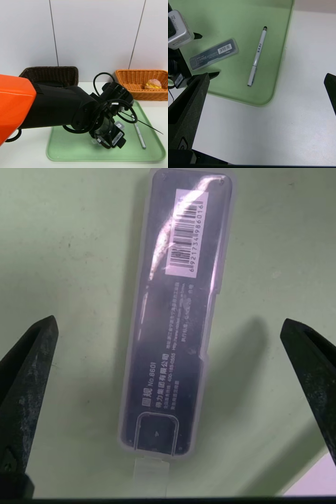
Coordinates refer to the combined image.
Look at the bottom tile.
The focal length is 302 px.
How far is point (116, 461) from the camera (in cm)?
15.5
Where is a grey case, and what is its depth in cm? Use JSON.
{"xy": [174, 317], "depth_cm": 12.8}
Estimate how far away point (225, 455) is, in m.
0.15
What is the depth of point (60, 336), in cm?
14.7
